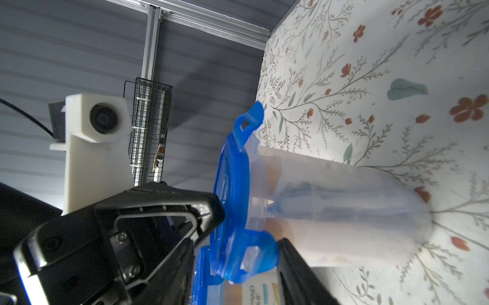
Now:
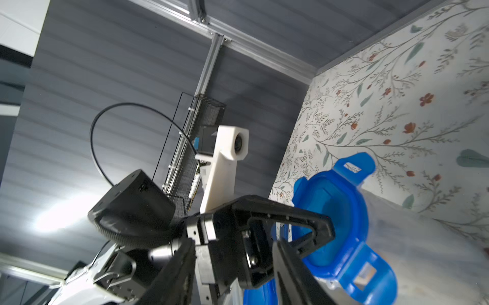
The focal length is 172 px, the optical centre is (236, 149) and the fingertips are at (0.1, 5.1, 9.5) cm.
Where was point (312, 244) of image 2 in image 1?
[196, 234]
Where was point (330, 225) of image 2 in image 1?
[215, 206]
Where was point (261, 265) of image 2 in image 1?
[143, 274]
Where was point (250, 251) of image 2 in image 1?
[127, 259]
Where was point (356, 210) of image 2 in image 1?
[239, 177]
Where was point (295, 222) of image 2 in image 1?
[174, 211]
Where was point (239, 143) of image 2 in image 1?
[111, 118]
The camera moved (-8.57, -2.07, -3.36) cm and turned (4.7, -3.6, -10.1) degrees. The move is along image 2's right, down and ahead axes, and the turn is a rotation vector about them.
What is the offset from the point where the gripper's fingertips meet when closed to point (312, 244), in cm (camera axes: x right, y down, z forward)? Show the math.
Same point in image 1: (196, 234)
Lens distortion: small
With the camera's turn undone = (196, 234) rotated by (-4.7, 3.6, 10.1) degrees = (190, 243)
Parallax in x = 190 - 312 = -122 px
Pixels from centre = 190 - 236 = -46 px
Depth = (focal length * move right - pixels from centre * move ahead) / parallax = (172 * (-8.57) - (-46) * (-3.36)) / (-122) = (-1474.04 - 154.56) / (-122) = -1628.6 / (-122) = 13.3 cm
Right of the camera ~ 5.9 cm
Down from the camera ~ 6.9 cm
Offset = (right, down, depth) - fingertips = (5.9, 6.9, 13.3) - (0.1, 5.1, 9.5) = (5.8, 1.8, 3.8) cm
Between the fingers? no
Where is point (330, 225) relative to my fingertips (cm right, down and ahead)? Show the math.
Same point in image 1: (215, 206)
Lens distortion: small
With the camera's turn undone = (215, 206) rotated by (-4.7, 3.6, 10.1) degrees = (214, 218)
Parallax in x = 214 - 330 = -116 px
Pixels from centre = 214 - 236 = -22 px
Depth = (focal length * move right - pixels from centre * move ahead) / parallax = (172 * (-8.57) - (-22) * (-3.36)) / (-116) = (-1474.04 - 73.92) / (-116) = -1547.96 / (-116) = 13.3 cm
Right of the camera ~ 7.3 cm
Down from the camera ~ 5.5 cm
Offset = (right, down, depth) - fingertips = (7.3, 5.5, 13.3) - (0.1, 5.1, 9.5) = (7.2, 0.4, 3.8) cm
Between the fingers? no
